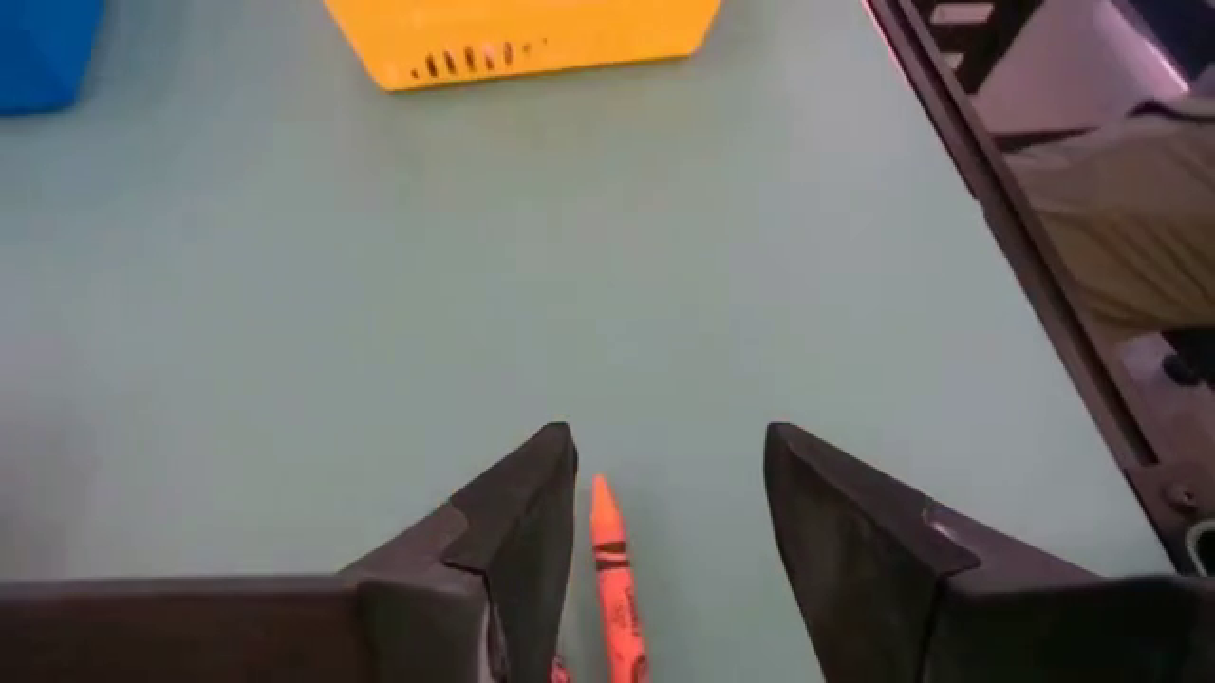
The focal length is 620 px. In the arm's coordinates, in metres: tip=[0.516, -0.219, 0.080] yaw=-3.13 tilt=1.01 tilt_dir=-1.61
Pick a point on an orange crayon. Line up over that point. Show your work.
Orange crayon: at (616, 581)
Where the gripper would land: (634, 567)
Error right in the image ≈ -0.006 m
Error up in the image ≈ -0.008 m
Image right, in the arm's axes = (cos(yaw), sin(yaw)) = (cos(-3.13), sin(-3.13)) = (-1.000, -0.012)
Image up, in the arm's axes = (-sin(yaw), cos(yaw)) = (0.012, -1.000)
Move = error right × image right + error up × image up = -0.006 × (-1.000, -0.012) + (-0.008) × (0.012, -1.000) = (0.006, 0.008) m
New position = tip + move = (0.516, -0.219) + (0.006, 0.008) = (0.522, -0.211) m
Distance to move = √(0.006² + 0.008²) = 0.010 m
Already lined up (within 0.02 m)? 0.010 < 0.02, so yes
